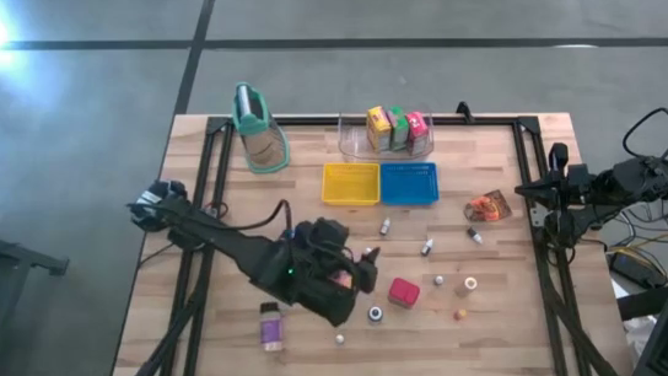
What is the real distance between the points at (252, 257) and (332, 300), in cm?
13.4
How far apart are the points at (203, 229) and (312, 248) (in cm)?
18.3
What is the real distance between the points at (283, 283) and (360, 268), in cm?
13.2
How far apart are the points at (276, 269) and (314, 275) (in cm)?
6.5
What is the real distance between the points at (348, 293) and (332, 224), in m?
0.12
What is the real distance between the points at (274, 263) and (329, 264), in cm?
11.6
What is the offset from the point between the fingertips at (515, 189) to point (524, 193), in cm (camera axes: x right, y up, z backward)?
1.3, -0.7, 1.6
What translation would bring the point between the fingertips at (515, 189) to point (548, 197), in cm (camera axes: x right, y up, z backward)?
4.7, -1.3, 4.2
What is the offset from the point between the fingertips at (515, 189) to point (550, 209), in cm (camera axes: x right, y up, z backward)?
6.0, -3.7, 2.5
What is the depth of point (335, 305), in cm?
58.3
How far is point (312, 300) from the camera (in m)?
0.58
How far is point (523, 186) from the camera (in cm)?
77.7
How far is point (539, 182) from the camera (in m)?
0.77
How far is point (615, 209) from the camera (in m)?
0.90
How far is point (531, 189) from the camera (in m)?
0.79
